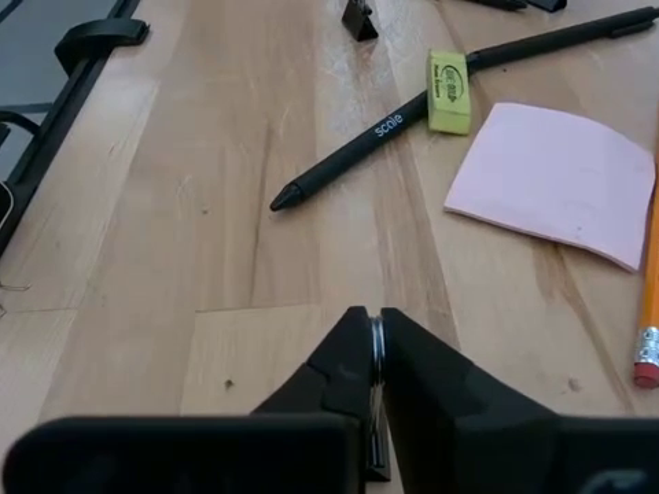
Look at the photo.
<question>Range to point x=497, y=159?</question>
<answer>20.0 cm.</answer>
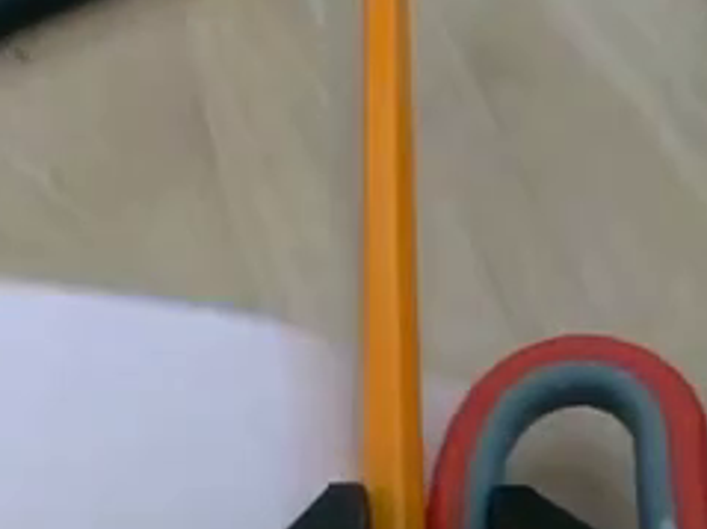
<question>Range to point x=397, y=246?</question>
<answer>13.4 cm.</answer>
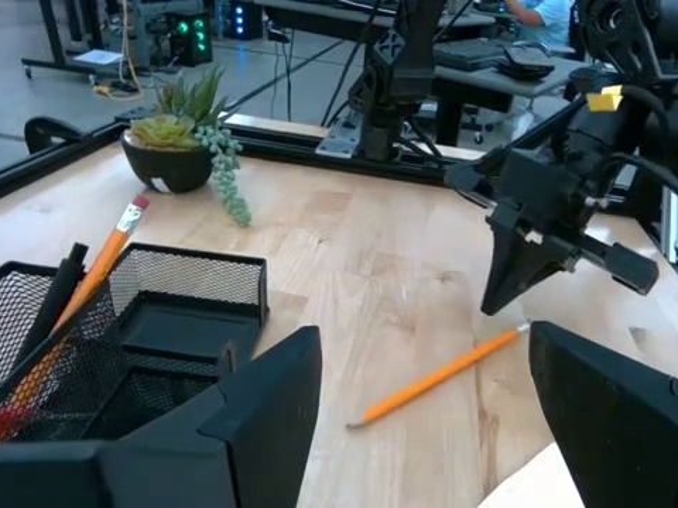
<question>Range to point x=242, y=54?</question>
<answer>507.8 cm.</answer>
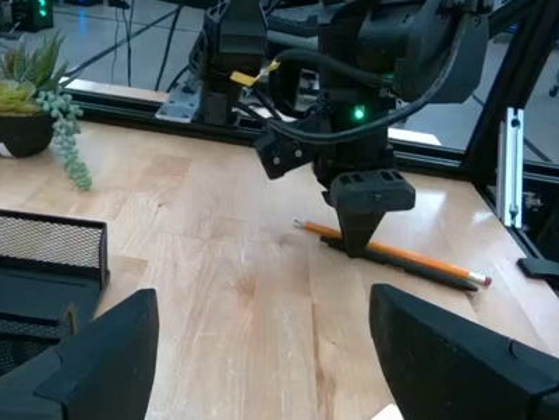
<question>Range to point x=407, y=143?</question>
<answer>68.5 cm.</answer>
